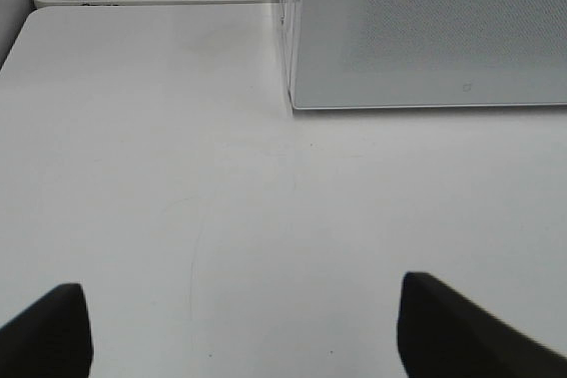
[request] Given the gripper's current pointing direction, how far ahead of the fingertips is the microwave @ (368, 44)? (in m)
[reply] About 0.386 metres, forward only.
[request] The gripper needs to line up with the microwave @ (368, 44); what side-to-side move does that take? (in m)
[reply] Close to 0.122 metres right.
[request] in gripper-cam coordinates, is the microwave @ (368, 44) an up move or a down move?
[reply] Up from the camera's view.
